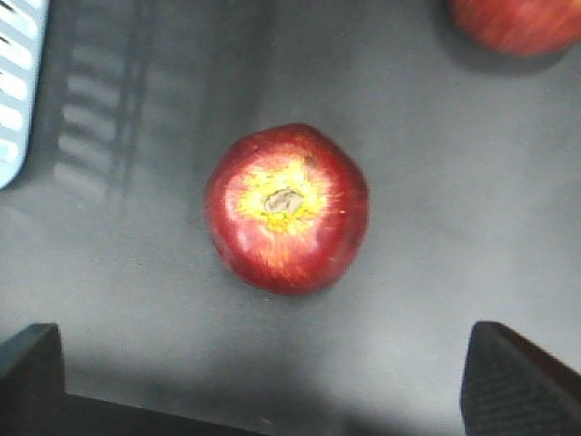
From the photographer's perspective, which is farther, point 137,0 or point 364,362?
point 137,0

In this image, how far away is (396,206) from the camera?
1.009 ft

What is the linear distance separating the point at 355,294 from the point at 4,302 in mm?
194

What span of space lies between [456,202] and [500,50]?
74mm

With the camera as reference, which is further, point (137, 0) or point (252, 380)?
point (137, 0)

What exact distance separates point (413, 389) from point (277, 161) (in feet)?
0.457

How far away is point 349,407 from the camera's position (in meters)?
0.303

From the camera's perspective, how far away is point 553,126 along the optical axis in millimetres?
301

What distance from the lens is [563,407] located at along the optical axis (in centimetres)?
8.9

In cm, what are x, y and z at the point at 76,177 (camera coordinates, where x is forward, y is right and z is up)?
(32.9, -11.8, 2.2)

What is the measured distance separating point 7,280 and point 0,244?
0.021 metres

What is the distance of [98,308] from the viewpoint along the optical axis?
32.3cm

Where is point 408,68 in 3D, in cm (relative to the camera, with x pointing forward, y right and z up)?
(31.2, 6.0, 7.7)

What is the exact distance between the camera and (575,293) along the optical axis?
0.963ft

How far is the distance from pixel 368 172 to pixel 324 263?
0.270ft

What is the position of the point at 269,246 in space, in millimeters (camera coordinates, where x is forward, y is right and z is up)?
(239, -8, -12)

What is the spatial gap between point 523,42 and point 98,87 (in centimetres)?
21.7

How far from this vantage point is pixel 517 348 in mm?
106

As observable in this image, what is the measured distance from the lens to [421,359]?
11.80 inches

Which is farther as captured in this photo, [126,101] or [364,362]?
[126,101]

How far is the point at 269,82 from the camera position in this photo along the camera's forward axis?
32.1 centimetres
